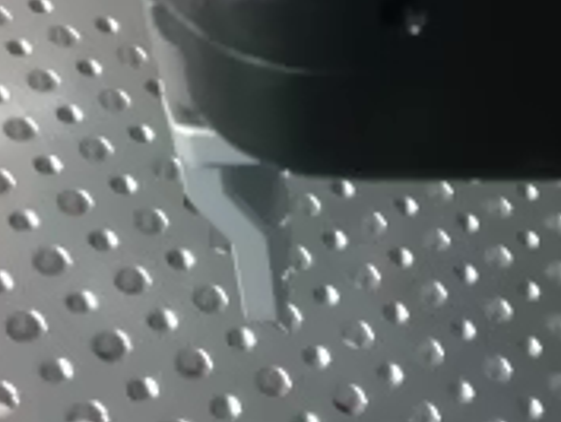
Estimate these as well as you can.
Is the distance from the camera to point x=20, y=90 smaller than the distance from the camera to point x=131, y=369? Answer: No.
Say the depth of point x=334, y=252. Round it. Use a full sentence. Answer: Point x=334, y=252 lies at roughly 27 cm from the camera.
depth from camera for point x=537, y=217
Round it. Use a full sentence. Answer: The distance between the camera and point x=537, y=217 comes out to 30 cm.
